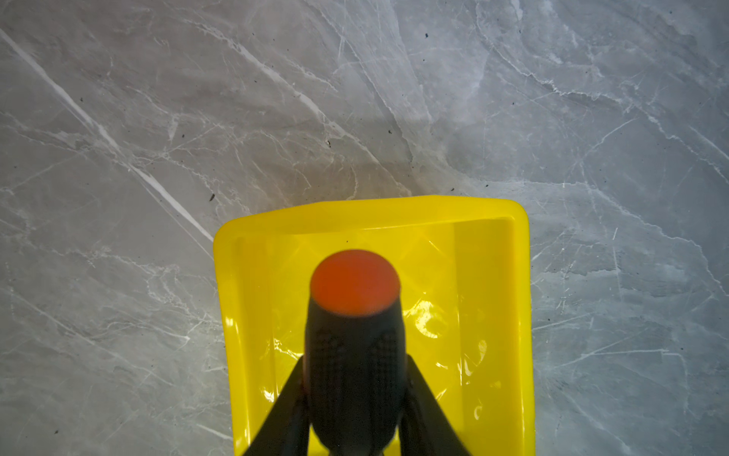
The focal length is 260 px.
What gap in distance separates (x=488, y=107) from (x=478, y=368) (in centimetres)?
21.1

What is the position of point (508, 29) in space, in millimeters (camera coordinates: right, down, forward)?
(137, -165, 231)

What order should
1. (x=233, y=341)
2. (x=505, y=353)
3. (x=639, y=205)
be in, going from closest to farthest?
(x=233, y=341)
(x=505, y=353)
(x=639, y=205)

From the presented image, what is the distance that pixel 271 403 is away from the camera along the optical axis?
17.4 cm

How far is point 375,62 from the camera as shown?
0.22m

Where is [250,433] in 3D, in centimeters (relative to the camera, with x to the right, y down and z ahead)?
(-6.1, 11.2, 14.6)

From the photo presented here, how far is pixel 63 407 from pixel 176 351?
0.291 ft

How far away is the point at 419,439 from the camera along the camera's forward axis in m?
0.06

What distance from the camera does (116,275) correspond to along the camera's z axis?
19.8cm

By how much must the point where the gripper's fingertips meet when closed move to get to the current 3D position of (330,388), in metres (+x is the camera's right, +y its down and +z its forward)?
(-0.007, -0.010, -0.026)

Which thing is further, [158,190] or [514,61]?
[514,61]

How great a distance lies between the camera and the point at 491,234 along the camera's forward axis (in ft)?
0.59

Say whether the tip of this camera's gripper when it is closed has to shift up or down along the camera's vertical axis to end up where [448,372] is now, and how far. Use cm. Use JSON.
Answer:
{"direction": "down", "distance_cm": 7.4}

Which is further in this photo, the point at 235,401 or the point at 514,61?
the point at 514,61

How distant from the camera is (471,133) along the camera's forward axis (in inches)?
9.04

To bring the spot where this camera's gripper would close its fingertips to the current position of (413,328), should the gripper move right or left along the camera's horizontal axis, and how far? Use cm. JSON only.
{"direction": "right", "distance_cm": 5.0}

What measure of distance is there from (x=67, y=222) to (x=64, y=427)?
0.15 metres

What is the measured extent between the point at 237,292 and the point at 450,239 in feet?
0.57

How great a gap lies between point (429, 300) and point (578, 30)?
0.27 metres

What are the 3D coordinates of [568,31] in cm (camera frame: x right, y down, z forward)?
(19.8, -16.8, 23.9)

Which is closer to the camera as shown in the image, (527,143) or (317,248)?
(317,248)

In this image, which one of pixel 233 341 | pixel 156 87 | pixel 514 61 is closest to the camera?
pixel 233 341

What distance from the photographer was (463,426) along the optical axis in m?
0.23

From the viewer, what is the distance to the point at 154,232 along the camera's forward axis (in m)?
0.20

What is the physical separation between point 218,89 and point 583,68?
330mm

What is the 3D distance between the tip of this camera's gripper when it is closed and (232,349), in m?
0.08

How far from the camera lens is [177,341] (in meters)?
0.20
